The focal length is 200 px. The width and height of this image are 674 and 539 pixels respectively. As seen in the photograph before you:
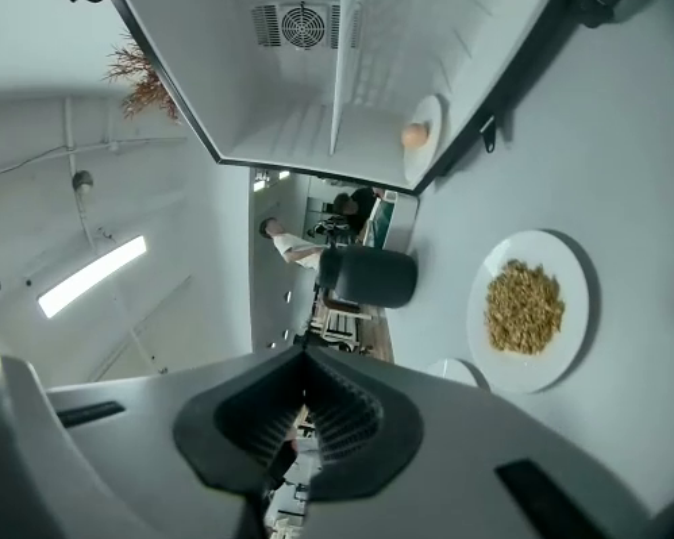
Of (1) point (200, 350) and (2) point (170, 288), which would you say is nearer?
(2) point (170, 288)

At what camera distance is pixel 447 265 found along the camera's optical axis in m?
0.335

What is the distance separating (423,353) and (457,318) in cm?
10.6

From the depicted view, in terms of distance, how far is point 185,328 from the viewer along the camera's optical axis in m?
3.477

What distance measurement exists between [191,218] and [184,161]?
2.977 feet

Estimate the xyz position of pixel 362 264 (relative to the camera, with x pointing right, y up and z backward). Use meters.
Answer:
(0.055, 0.011, -0.436)

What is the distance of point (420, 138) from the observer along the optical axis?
29.7 centimetres

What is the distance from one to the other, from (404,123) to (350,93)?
0.144m

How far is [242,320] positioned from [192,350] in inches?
66.69

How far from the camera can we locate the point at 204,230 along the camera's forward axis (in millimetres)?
2805

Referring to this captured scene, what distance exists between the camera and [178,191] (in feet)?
7.849

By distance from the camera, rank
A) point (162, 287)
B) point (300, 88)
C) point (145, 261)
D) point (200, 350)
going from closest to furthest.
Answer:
1. point (300, 88)
2. point (145, 261)
3. point (162, 287)
4. point (200, 350)

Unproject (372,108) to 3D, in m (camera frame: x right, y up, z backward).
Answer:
(0.095, 0.380, -0.404)

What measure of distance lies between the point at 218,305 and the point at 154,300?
1309 mm

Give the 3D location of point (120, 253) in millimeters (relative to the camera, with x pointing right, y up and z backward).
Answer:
(-2063, 108, -1322)

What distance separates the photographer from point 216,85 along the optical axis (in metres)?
0.244

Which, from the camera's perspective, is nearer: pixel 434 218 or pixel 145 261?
pixel 434 218

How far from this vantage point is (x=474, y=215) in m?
0.274

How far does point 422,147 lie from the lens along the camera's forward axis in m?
0.313

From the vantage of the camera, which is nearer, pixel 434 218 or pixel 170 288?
pixel 434 218

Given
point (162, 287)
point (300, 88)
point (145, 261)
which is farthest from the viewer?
point (162, 287)

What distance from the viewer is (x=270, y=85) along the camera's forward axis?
36.0 centimetres

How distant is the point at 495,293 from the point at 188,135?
136.32 inches
